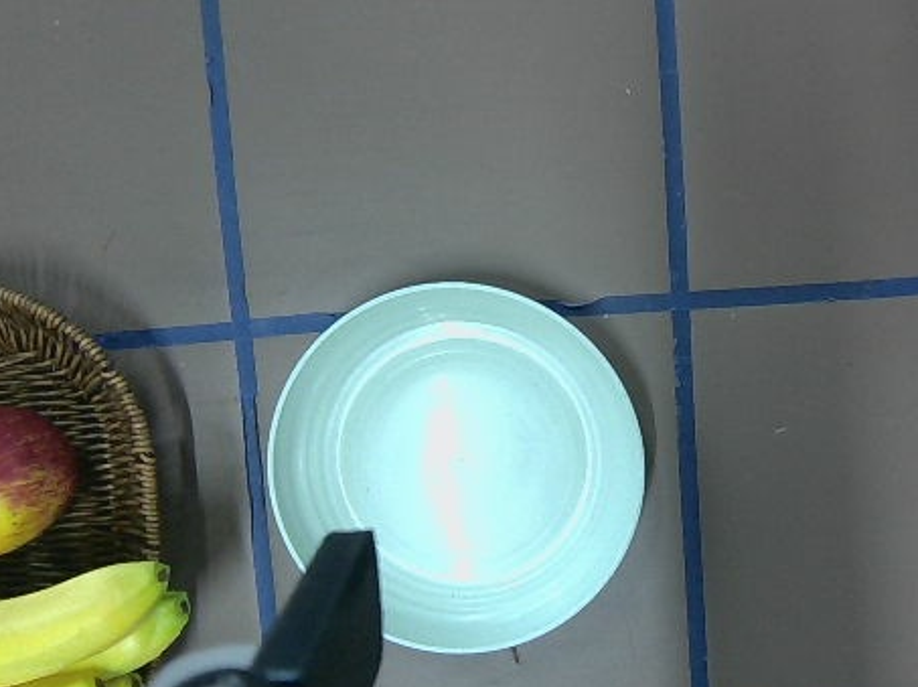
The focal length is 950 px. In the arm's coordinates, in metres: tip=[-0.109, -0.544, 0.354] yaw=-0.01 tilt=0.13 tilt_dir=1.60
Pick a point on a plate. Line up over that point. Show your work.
Plate: at (456, 467)
Going straight down, the gripper lands at: (634, 344)
Offset right in the image ~ -0.096 m
Offset up in the image ~ -0.065 m
Image right, in the arm's axes = (cos(yaw), sin(yaw)) = (cos(-0.01), sin(-0.01)) = (1.000, -0.010)
Image up, in the arm's axes = (-sin(yaw), cos(yaw)) = (0.010, 1.000)
Move = offset right * image right + offset up * image up = -0.096 * (1.000, -0.010) + (-0.065) * (0.010, 1.000) = (-0.097, -0.064) m
New position = tip + move = (-0.109, -0.544) + (-0.097, -0.064) = (-0.206, -0.608) m
Length of the move = sqrt((-0.097)**2 + (-0.064)**2) = 0.116 m
Lined up to begin with (within 0.02 m)? 0.116 >= 0.02, so no
